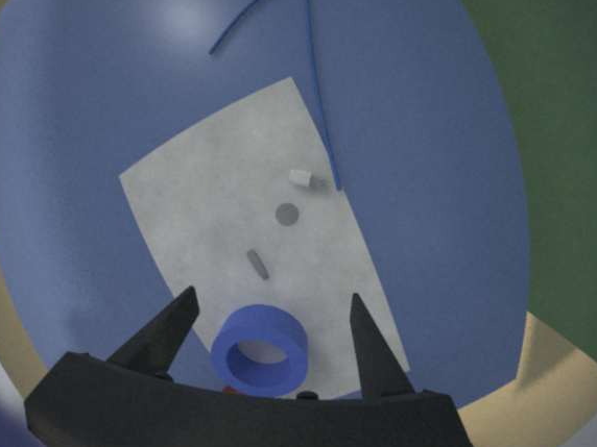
The actual distance between the coin @ (287, 214) and the plug @ (306, 178) is close to 4 cm.
Of the plug @ (306, 178) and the spot at (37, 297), the lower depth value goes to the plug @ (306, 178).
In this image, the depth of the coin @ (287, 214) is roughly 28 cm.
The additional distance from the camera to the spot at (544, 396), beyond the spot at (539, 242), is 64 cm.
Looking through the camera, the spot at (236, 313) is about 29 cm away.
